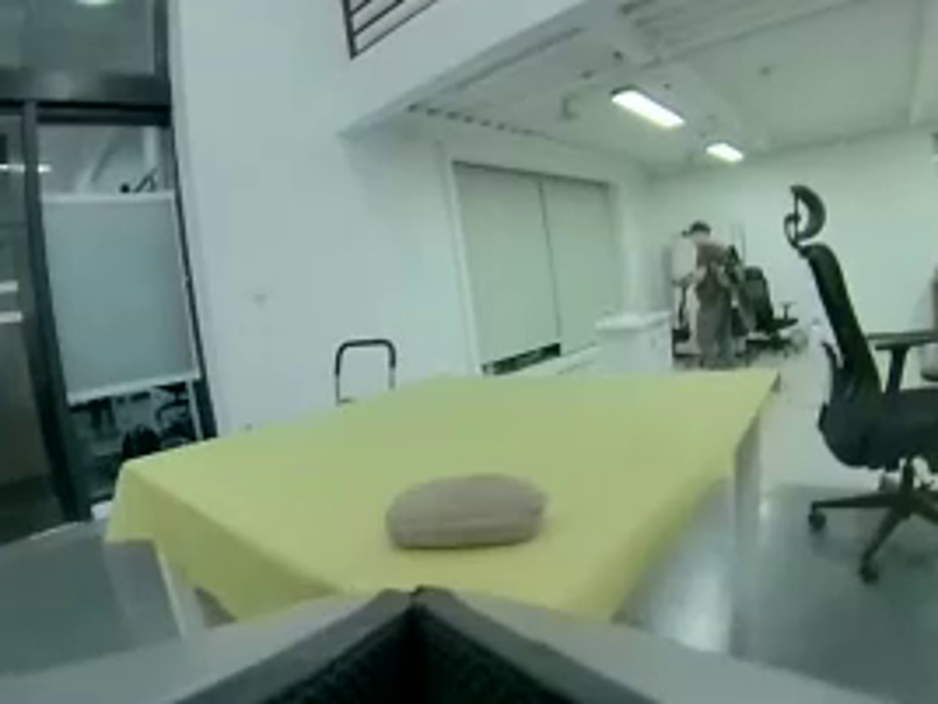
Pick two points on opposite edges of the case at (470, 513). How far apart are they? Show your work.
Actual size ≈ 16.5 cm
Edges: (386, 513), (547, 513)
Size in pixels = 547 − 386 = 161 px
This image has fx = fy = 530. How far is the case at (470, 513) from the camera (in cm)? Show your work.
Distance = focal length × actual size / size in pixels = 530 × 16.5 / 161 = 54.3 cm
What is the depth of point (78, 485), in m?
2.851
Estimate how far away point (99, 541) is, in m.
2.595
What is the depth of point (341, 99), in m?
3.811
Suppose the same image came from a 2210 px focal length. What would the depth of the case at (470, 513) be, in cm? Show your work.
Distance = focal length × actual size / size in pixels = 2210 × 16.5 / 161 = 226.5 cm
